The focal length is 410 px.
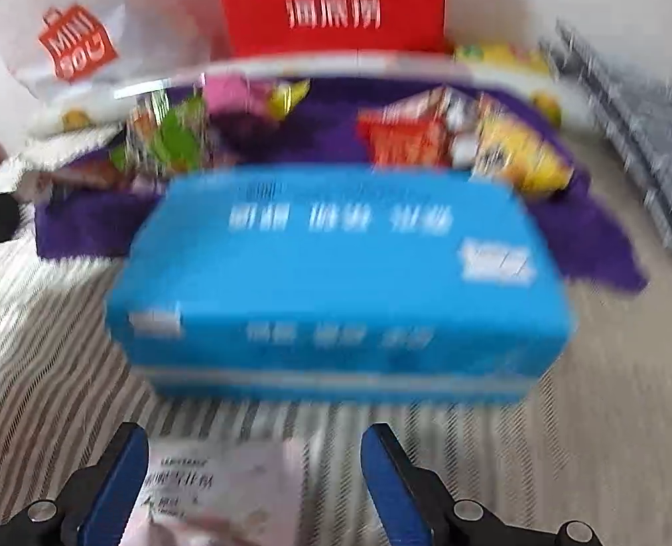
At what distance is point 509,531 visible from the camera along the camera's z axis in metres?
0.07

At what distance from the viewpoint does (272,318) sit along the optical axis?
116 millimetres

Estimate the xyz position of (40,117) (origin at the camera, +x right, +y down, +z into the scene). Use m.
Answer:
(-0.339, -0.204, 0.372)

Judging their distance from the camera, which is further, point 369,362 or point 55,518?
point 369,362

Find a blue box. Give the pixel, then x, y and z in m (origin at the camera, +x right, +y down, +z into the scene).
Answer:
[335,290], at (0.000, 0.005, 0.120)

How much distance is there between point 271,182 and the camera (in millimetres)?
159

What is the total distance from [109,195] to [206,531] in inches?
7.28

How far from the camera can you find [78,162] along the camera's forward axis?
0.24m

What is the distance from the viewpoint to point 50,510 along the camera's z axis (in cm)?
5.7

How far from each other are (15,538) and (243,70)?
15.51 inches

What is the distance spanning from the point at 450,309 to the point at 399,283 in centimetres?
1.7

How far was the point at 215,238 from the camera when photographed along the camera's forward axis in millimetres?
136

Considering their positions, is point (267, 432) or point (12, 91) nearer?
point (267, 432)

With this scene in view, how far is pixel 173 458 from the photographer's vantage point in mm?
134

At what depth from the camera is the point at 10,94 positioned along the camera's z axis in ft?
1.67

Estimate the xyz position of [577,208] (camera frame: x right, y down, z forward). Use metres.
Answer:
(0.134, -0.038, 0.194)

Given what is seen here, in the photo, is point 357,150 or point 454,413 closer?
point 454,413

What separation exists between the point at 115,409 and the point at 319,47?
0.39 metres
